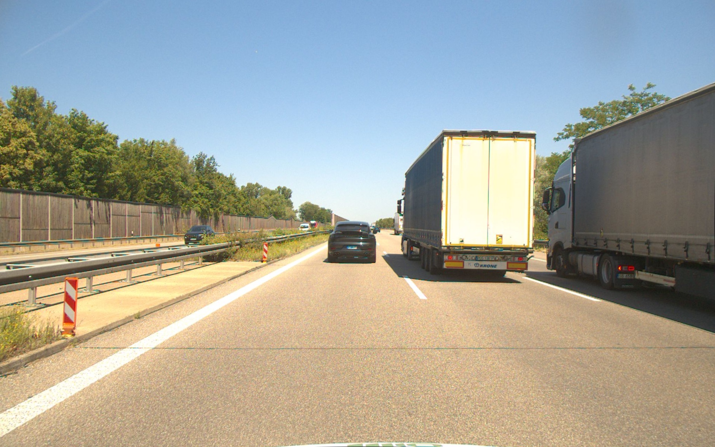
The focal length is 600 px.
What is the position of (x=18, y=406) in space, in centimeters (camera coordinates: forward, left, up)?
(491, 282, -145)

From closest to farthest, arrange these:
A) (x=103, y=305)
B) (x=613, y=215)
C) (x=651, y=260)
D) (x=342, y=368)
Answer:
(x=342, y=368)
(x=103, y=305)
(x=651, y=260)
(x=613, y=215)

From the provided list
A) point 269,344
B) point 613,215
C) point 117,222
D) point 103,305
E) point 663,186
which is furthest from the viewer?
point 117,222

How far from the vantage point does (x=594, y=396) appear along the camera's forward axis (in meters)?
5.46

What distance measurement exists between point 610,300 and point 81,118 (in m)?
55.2

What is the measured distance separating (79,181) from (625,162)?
50.2 m

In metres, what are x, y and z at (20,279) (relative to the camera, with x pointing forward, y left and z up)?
(8.66, 4.94, -0.82)

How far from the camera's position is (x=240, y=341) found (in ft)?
25.5

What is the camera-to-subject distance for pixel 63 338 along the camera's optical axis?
7209 millimetres

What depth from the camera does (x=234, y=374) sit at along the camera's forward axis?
20.0 feet

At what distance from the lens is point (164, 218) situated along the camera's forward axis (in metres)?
76.8

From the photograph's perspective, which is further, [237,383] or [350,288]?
[350,288]

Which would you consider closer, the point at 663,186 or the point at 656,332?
the point at 656,332

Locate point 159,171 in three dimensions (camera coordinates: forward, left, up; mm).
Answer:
(74913, 25340, 5715)

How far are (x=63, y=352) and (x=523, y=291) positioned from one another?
33.7ft

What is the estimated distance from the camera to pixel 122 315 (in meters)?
9.00

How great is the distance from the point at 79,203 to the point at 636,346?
54.6 metres

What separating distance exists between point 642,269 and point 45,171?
49.2 metres

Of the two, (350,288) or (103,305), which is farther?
(350,288)

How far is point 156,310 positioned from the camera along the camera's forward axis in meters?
10.2

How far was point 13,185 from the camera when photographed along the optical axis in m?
46.1

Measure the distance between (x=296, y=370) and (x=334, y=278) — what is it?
34.2ft

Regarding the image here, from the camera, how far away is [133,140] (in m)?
76.5
